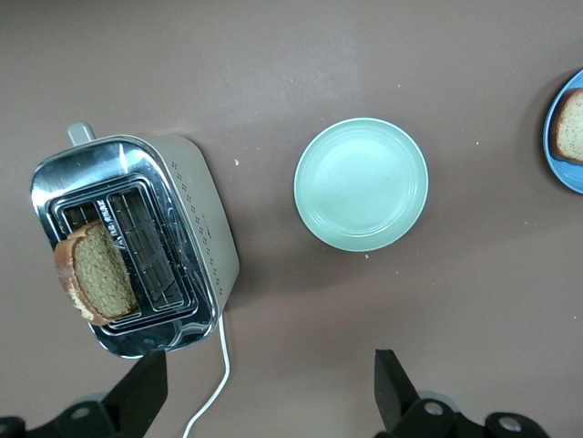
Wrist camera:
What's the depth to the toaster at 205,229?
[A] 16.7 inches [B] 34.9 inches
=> [A] 16.7 inches
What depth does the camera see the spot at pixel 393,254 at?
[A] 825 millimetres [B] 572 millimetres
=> [B] 572 millimetres
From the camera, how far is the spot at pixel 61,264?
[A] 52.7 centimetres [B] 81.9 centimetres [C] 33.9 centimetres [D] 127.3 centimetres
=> [C] 33.9 centimetres
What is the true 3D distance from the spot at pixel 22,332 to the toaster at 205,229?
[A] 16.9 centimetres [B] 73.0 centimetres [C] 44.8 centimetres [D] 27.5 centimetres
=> [C] 44.8 centimetres
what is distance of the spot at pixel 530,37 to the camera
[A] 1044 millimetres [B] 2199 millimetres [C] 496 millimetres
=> [C] 496 millimetres
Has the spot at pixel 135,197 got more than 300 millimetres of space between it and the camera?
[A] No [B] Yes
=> [B] Yes
